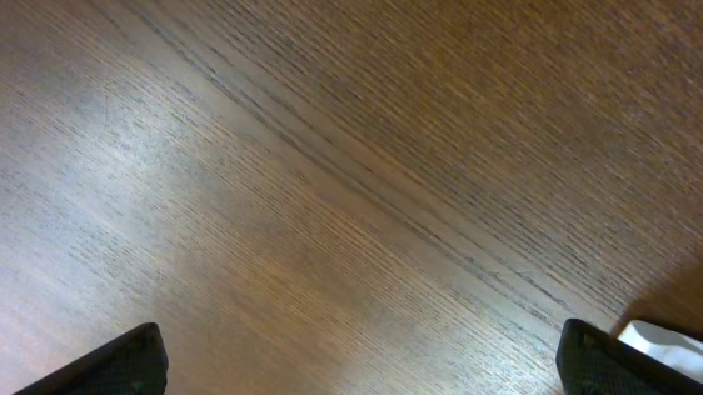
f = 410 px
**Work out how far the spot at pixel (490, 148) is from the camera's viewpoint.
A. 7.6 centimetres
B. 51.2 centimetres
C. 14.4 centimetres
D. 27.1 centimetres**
C. 14.4 centimetres

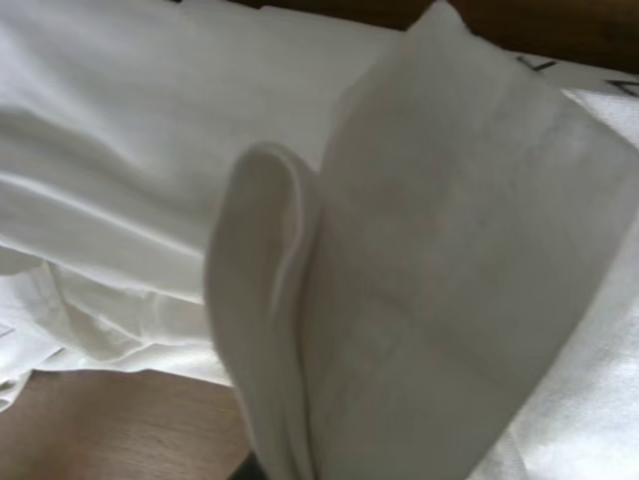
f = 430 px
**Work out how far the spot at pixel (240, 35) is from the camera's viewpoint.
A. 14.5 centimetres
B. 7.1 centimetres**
A. 14.5 centimetres

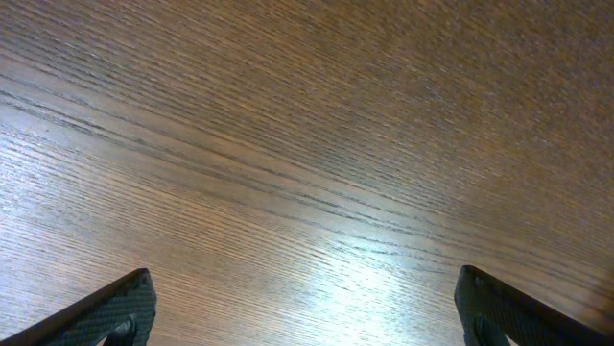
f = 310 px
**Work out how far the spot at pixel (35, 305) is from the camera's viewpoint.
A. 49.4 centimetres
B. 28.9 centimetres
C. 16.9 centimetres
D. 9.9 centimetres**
C. 16.9 centimetres

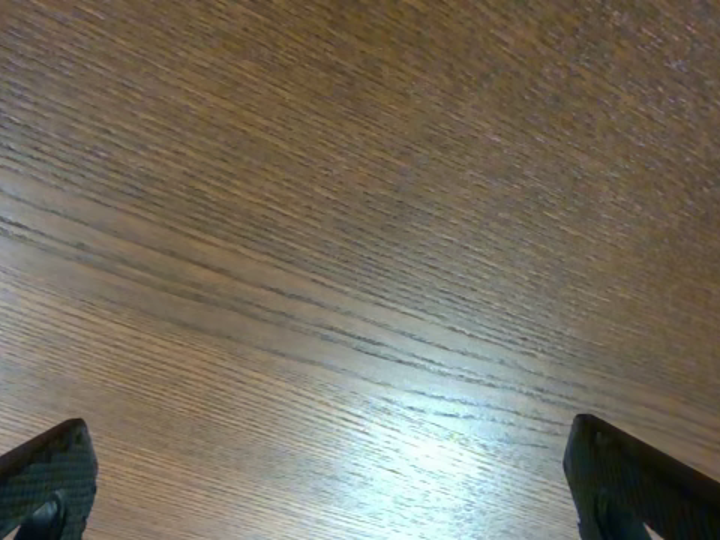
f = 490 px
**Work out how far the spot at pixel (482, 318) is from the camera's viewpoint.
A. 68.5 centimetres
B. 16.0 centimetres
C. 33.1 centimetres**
B. 16.0 centimetres

